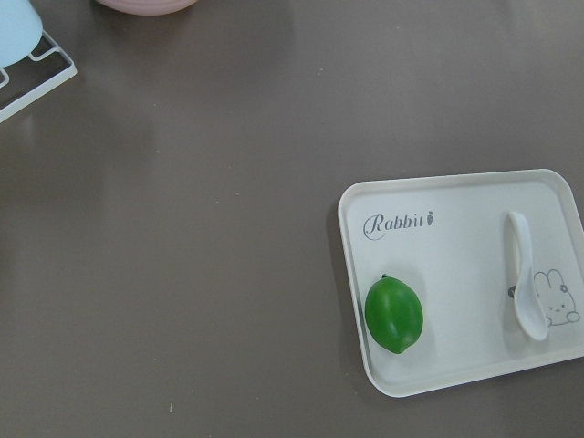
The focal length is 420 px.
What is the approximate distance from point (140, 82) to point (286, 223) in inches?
8.33

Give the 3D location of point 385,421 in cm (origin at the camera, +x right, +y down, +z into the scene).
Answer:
(9.0, 19.4, 41.2)

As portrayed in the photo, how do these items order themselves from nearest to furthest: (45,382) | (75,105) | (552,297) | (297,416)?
(45,382)
(297,416)
(75,105)
(552,297)

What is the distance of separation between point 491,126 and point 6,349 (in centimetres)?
56.9

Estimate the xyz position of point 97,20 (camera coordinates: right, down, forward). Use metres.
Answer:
(-0.207, -0.213, 0.448)

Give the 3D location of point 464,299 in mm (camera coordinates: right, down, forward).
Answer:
(188, 85, 463)

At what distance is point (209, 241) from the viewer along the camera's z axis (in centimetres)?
41.7

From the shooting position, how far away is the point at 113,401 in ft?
1.195

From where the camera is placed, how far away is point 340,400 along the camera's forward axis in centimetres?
40.8

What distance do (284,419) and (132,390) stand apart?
0.138 metres

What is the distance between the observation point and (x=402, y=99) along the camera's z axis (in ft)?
1.681

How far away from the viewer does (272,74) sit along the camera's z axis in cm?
48.0

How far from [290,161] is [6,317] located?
0.300 metres

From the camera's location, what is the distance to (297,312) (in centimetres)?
42.0

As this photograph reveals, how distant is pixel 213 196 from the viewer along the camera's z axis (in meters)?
0.429

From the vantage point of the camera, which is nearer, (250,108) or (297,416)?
(297,416)

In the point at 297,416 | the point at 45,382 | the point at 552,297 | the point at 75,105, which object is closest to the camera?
the point at 45,382

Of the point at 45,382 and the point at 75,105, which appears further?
the point at 75,105

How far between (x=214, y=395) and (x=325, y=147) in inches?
10.90

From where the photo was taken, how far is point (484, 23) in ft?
1.884

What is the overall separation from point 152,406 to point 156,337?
0.059m

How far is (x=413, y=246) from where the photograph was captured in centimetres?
46.5

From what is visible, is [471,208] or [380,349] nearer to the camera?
[380,349]
